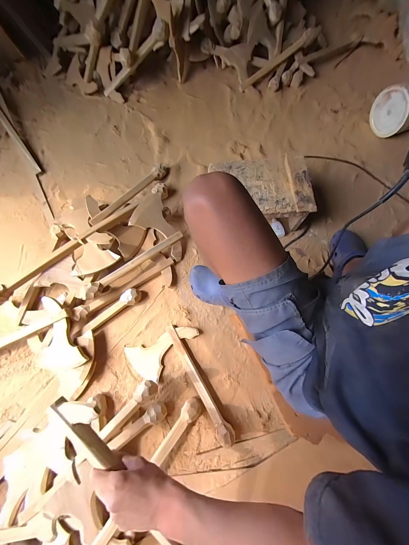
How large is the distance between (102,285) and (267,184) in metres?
0.63

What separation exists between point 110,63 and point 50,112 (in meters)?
0.34

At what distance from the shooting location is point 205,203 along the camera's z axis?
293 millimetres

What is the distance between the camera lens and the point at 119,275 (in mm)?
685

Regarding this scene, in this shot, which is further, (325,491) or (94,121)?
(94,121)

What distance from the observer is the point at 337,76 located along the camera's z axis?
1026 millimetres

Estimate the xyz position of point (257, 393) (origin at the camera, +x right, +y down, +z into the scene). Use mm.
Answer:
(174, 399, 685)

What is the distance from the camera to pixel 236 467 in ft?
1.98

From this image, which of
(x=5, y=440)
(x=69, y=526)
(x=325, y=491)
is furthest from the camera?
(x=5, y=440)

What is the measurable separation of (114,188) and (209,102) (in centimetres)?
64.3

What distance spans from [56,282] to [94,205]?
28.8cm

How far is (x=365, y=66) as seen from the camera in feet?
3.38

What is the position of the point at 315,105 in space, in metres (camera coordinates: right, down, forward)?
(0.526, -0.790, 0.979)

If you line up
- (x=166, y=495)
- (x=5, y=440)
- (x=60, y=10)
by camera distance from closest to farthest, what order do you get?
(x=166, y=495)
(x=5, y=440)
(x=60, y=10)

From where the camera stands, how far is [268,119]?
0.99 meters

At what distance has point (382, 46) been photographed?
1.03 m

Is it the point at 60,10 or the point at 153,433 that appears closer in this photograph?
the point at 153,433

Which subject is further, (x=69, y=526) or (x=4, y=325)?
(x=4, y=325)

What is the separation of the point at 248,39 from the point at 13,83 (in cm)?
104.9

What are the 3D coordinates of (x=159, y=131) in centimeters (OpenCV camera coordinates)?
(-19.8, -61.5, 90.4)

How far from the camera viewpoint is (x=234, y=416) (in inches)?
25.51

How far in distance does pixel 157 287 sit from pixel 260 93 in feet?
3.48

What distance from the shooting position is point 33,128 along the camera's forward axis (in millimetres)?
896
